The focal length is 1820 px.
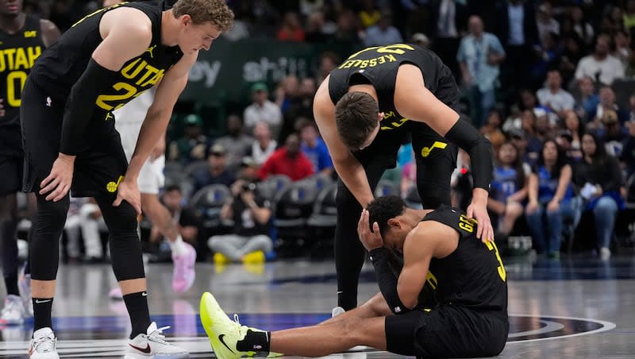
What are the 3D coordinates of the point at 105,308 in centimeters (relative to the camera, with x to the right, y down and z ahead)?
(-150, 91, 1285)

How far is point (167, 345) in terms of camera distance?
8.57 metres

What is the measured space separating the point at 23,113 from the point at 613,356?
3.04 metres

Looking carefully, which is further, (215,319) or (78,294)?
(78,294)

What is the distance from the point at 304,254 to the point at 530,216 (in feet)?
10.7

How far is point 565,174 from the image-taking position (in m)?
19.9

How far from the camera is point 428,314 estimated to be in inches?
312

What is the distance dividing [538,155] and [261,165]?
425 cm

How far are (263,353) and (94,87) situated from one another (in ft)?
4.93

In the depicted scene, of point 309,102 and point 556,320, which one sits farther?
point 309,102

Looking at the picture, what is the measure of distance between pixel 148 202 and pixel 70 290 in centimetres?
179

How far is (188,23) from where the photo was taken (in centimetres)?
808

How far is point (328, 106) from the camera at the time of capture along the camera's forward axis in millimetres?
8626

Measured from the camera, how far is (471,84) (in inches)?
990

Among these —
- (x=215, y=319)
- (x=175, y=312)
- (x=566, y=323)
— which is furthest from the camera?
(x=175, y=312)

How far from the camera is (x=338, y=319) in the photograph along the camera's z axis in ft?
26.6

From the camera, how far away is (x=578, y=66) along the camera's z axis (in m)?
25.3

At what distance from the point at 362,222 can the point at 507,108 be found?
59.7ft

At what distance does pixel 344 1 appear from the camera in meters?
28.9

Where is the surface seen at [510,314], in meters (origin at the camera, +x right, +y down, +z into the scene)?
(1.17, 0.82, 10.96)

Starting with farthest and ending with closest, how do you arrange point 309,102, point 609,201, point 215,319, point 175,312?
point 309,102 → point 609,201 → point 175,312 → point 215,319

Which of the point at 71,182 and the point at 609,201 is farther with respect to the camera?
the point at 609,201

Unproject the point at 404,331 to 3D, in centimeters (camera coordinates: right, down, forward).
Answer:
(37, 66, 783)
